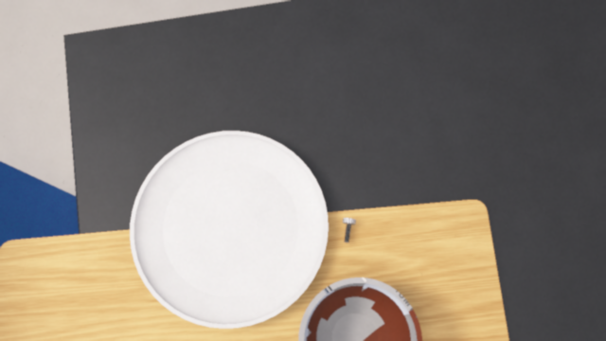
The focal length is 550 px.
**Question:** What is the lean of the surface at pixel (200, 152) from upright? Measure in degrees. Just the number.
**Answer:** 70

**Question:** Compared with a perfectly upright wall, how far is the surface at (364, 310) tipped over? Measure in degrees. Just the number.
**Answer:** 50

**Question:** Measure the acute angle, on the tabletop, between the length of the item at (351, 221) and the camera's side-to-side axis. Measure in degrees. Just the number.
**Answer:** 82

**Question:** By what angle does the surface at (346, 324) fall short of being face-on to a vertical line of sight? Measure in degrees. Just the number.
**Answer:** 0

